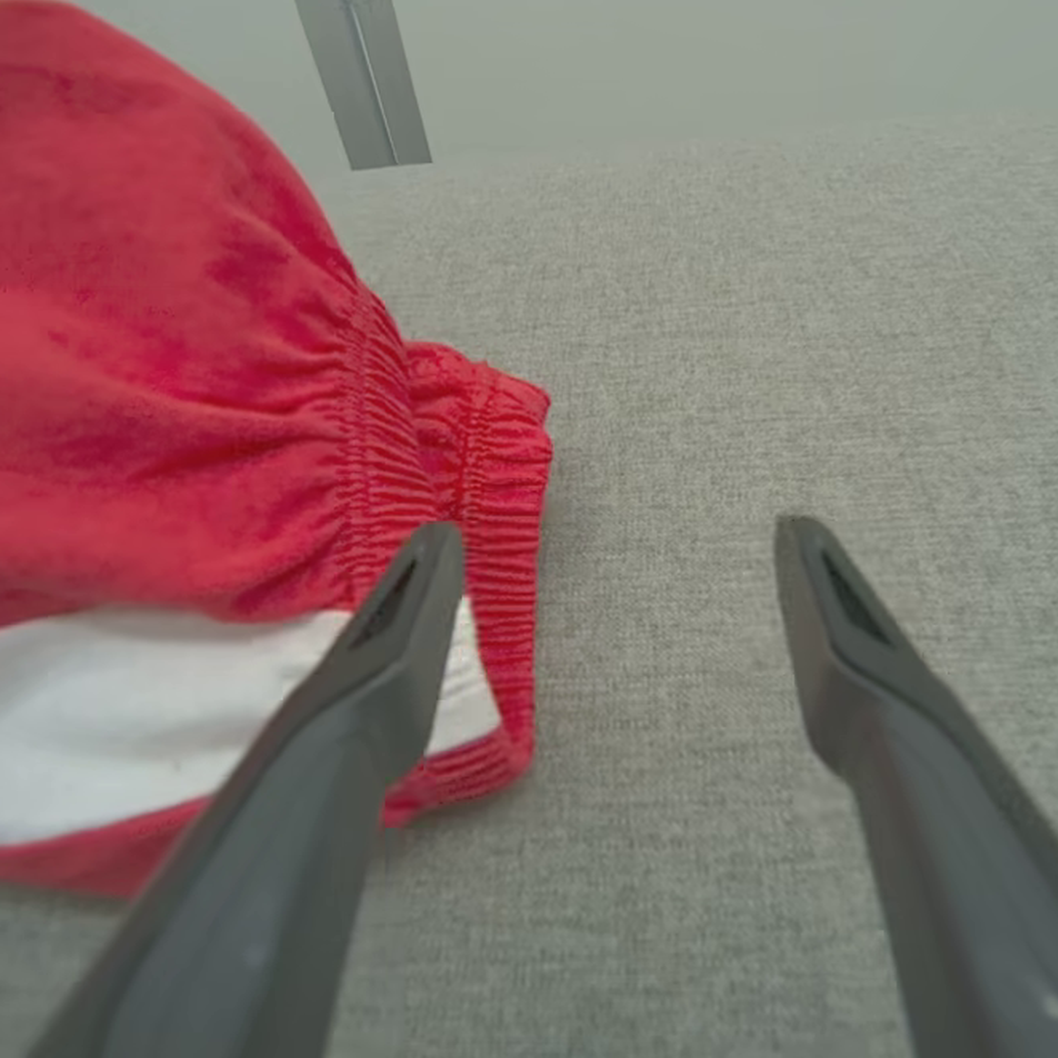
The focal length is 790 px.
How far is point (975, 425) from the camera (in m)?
0.18
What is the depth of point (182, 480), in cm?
11.8
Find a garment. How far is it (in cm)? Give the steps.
Position in the image: (24, 440)
Endpoints: (30, 880), (85, 14)
Size in the image = √((85 − 30)² + (880 − 14)²) = 868 px
True size ≈ 13.1 cm
Depth = focal length × true size / size in the image = 790 × 13.1 / 868 = 11.9 cm
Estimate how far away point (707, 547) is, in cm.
16.5
